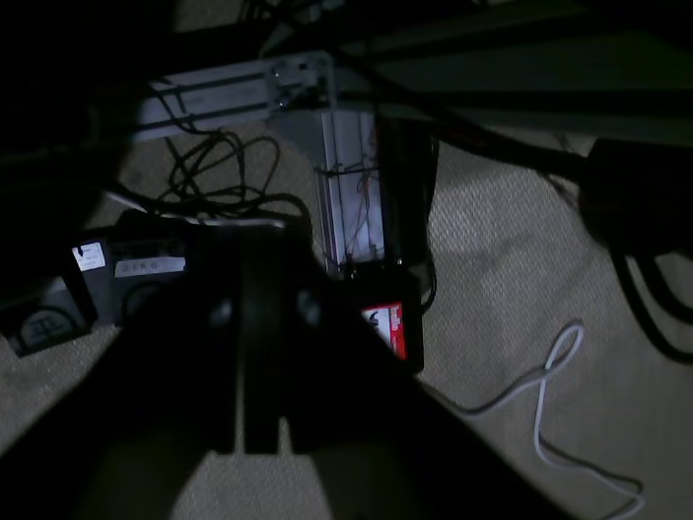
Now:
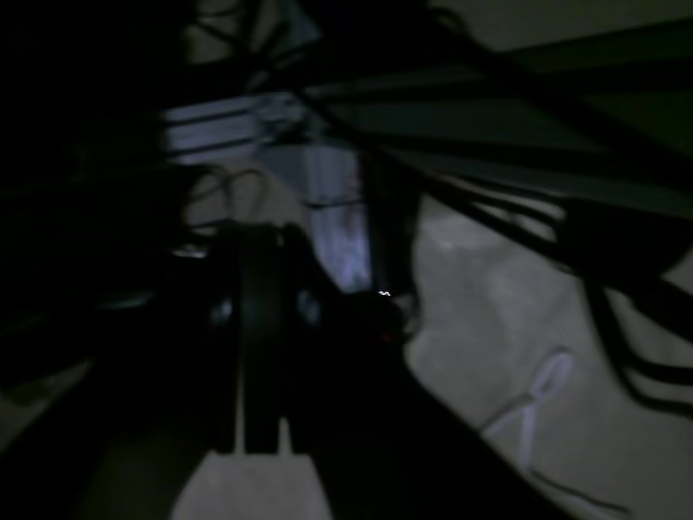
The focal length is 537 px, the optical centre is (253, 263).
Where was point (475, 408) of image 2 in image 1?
[488, 381]
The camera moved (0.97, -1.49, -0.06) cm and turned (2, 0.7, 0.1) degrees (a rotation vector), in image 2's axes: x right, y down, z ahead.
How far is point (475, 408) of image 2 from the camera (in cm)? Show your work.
Match in image 1: (488, 381)
Lens distortion: small
Corrected for the turn = (488, 381) rotated by (-2, -0.7, -0.1) degrees = (482, 400)
Shift in y = 400 - 408 = -8 px, too small to triangulate
Depth ≈ 76.8 cm
